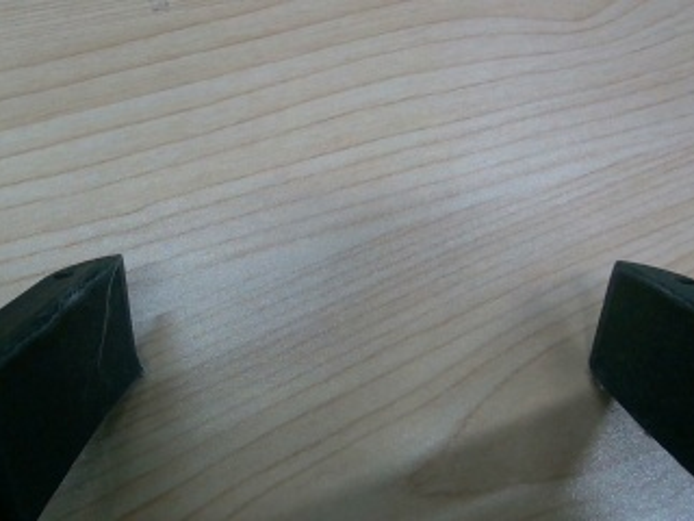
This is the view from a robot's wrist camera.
dist the spot at (31, 307) to the spot at (66, 365) (cm)?
The real-world distance between the spot at (31, 307) and the spot at (66, 365) is approximately 1.0cm.
camera to the spot at (66, 365) distance pls
Measure in cm.
In camera coordinates, the spot at (66, 365) has a depth of 6.6cm.
From where this photo was taken, how far away is the spot at (649, 469) (cm)?
The distance from the camera to the spot at (649, 469) is 9.6cm.
Which is farther out, the spot at (31, 307) or the spot at (590, 478)?
Out of the spot at (31, 307) and the spot at (590, 478), the one further from the camera is the spot at (590, 478).
Roughly how far is the spot at (220, 61) from the spot at (649, 469) in the actual scene (cm)?
The real-world distance between the spot at (220, 61) and the spot at (649, 469) is approximately 14.1cm.
Would the spot at (220, 61) be more than 5.6cm from the camera in this shot?
yes
